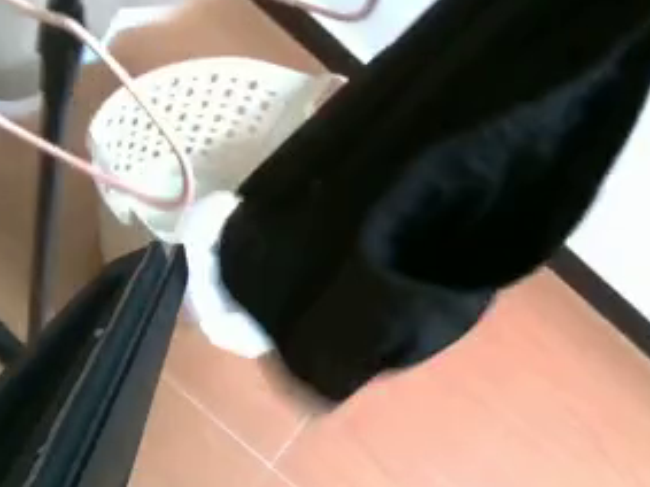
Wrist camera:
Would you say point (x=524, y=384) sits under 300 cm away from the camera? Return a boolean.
true

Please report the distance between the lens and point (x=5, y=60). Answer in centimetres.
128.1 cm

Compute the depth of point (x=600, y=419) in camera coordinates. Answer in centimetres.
157.0 cm

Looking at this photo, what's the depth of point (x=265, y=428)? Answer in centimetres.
131.4 cm

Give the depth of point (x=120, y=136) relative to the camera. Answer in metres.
1.236 m

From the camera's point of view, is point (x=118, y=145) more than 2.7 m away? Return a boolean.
false

